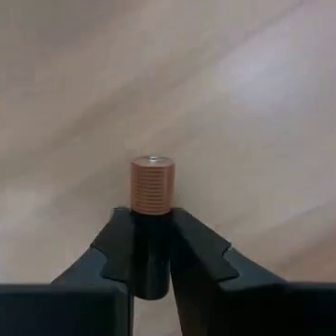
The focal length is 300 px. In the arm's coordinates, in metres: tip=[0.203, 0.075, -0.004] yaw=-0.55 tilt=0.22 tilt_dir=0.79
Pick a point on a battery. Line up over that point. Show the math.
Battery: at (152, 183)
Spot straight below the gripper: (155, 224)
Offset right in the picture ≈ -0.002 m
Offset up in the picture ≈ 0.017 m
Picture right, in the arm's axes = (cos(yaw), sin(yaw)) = (cos(-0.55), sin(-0.55)) = (0.853, -0.523)
Picture up, in the arm's axes = (-sin(yaw), cos(yaw)) = (0.523, 0.853)
Move = offset right × picture right + offset up × picture up = -0.002 × (0.853, -0.523) + 0.017 × (0.523, 0.853) = (0.007, 0.016) m
Target = tip + move = (0.203, 0.075) + (0.007, 0.016) = (0.210, 0.091) m
Length of the move = √(0.007² + 0.016²) = 0.017 m
Lined up already (within 0.02 m)? 0.017 < 0.02, so yes
